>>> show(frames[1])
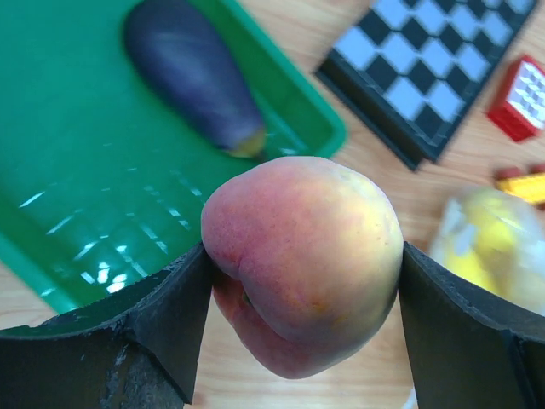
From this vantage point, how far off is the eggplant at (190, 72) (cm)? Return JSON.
{"estimate_cm": 27.2}

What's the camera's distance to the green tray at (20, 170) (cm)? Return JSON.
{"estimate_cm": 29.7}

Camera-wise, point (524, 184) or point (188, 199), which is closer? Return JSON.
{"estimate": "point (188, 199)"}

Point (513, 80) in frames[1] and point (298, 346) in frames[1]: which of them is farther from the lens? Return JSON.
{"estimate": "point (513, 80) in frames[1]"}

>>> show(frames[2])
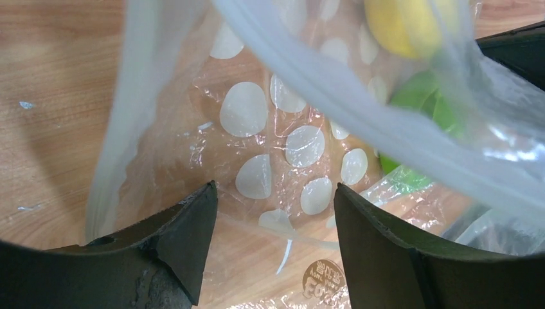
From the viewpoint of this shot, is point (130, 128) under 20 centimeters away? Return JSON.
{"estimate": true}

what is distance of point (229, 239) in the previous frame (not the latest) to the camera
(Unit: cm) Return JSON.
{"estimate_cm": 12.0}

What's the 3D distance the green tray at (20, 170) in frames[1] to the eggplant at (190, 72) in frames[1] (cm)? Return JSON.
{"estimate_cm": 15.1}

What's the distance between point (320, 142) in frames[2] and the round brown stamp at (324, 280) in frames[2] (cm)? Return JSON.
{"estimate_cm": 11.6}

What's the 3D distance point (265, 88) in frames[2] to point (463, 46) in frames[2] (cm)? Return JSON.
{"estimate_cm": 13.6}

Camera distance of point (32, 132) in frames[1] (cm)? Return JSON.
{"estimate_cm": 30.4}

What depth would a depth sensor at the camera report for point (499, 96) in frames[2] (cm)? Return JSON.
{"estimate_cm": 17.8}

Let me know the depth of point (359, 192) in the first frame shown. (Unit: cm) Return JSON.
{"estimate_cm": 12.0}

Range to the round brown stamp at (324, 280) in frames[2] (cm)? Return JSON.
{"estimate_cm": 22.7}

